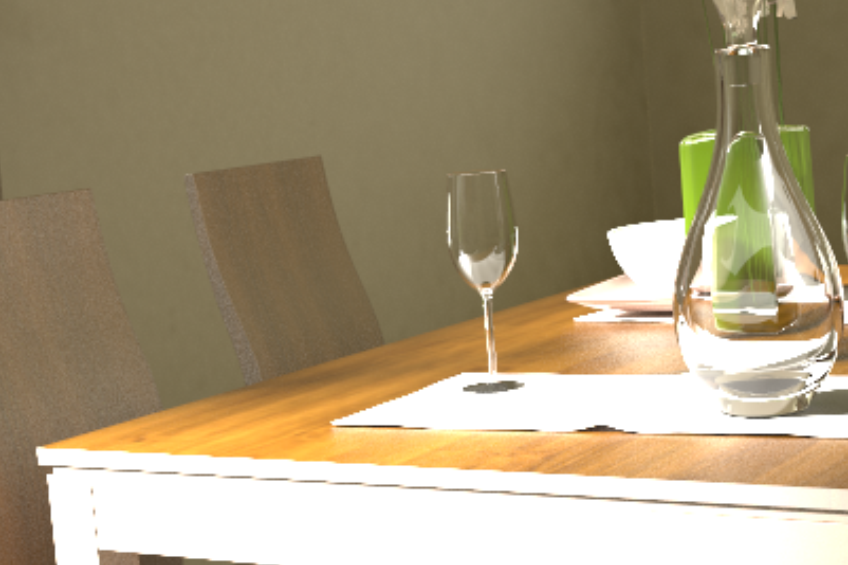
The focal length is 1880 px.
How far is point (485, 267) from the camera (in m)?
1.954
